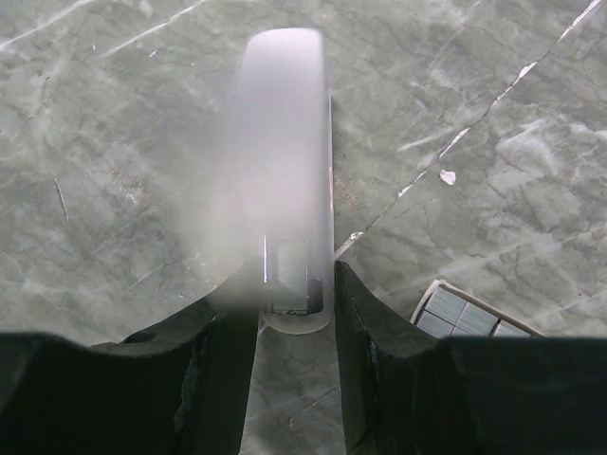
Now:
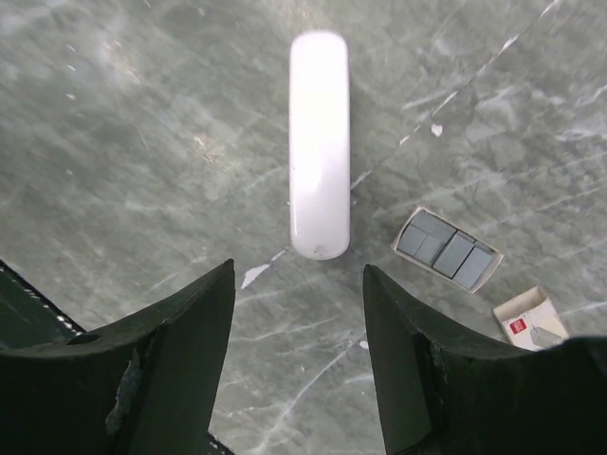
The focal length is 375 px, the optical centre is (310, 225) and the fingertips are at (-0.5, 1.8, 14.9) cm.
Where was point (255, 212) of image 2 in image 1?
[198, 295]
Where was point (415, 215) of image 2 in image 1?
[432, 294]
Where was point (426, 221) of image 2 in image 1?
[449, 304]
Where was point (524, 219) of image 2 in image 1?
[602, 303]
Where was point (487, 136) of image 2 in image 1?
[519, 183]
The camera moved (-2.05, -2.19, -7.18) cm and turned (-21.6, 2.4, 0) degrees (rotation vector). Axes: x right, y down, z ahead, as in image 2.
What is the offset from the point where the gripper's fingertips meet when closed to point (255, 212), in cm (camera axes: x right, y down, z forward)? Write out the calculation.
In image 1: (198, 295)
Lens distortion: small
Corrected for the turn = (198, 295) rotated by (21.6, -2.4, 0) degrees = (180, 152)
Shift in x = 180 - 255 = -75 px
Pixels from centre = 180 - 310 = -130 px
Depth = (focal length * move right - pixels from centre * move ahead) / shift = (375 * (-2.05) - (-130) * (-7.18)) / (-75) = (-768.75 - 933.4) / (-75) = -1702.15 / (-75) = 22.7 cm
Right of the camera = (x - centre x) * depth / focal length = (255 - 310) * 22.7 / 375 = -3.3 cm
Down from the camera = (y - centre y) * depth / focal length = (212 - 225) * 22.7 / 375 = -0.8 cm
From the fingertips = (right, down, depth) - fingertips = (-3.3, -0.8, 22.7) - (-0.5, 1.8, 14.9) = (-2.8, -2.6, 7.8) cm
Would the fingertips close on that exact spot? no
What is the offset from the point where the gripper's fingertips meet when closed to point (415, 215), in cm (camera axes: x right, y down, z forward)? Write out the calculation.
In image 1: (432, 294)
Lens distortion: small
Corrected for the turn = (432, 294) rotated by (21.6, -2.4, 0) degrees = (415, 151)
Shift in y = 151 - 215 = -64 px
Pixels from centre = 151 - 225 = -74 px
Depth = (focal length * move down - pixels from centre * move ahead) / shift = (375 * (-2.19) - (-74) * (-7.18)) / (-64) = (-821.25 - 531.32) / (-64) = -1352.57 / (-64) = 21.1 cm
Right of the camera = (x - centre x) * depth / focal length = (415 - 310) * 21.1 / 375 = 5.9 cm
Down from the camera = (y - centre y) * depth / focal length = (215 - 225) * 21.1 / 375 = -0.6 cm
From the fingertips = (right, down, depth) - fingertips = (5.9, -0.6, 21.1) - (-0.5, 1.8, 14.9) = (6.4, -2.4, 6.2) cm
Would the fingertips close on that exact spot? no
